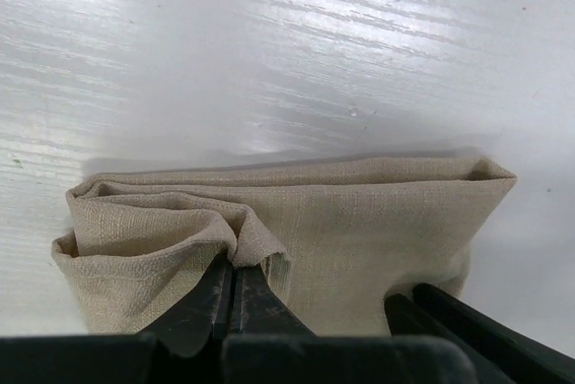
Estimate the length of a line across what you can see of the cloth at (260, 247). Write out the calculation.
Actual size ≈ 17.3 cm
Endpoints: (53, 247), (468, 247)
Size in pixels = 468 - 53 = 415 px
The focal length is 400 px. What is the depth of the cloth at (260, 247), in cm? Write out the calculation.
Depth = focal length · actual size / size in pixels = 400 · 17.3 / 415 = 16.7 cm
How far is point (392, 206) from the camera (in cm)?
15.3
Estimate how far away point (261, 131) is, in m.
0.144
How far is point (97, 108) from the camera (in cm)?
13.1
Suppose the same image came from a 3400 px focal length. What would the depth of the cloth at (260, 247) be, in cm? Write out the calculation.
Depth = focal length · actual size / size in pixels = 3400 · 17.3 / 415 = 141.7 cm
